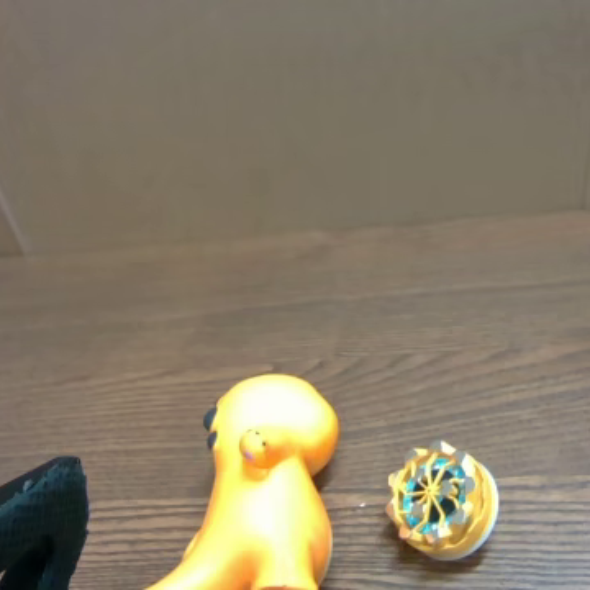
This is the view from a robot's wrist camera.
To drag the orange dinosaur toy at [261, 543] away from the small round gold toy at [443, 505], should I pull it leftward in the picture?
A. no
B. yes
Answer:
B. yes
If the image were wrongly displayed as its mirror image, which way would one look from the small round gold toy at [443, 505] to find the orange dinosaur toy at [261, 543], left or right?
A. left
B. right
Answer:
B. right
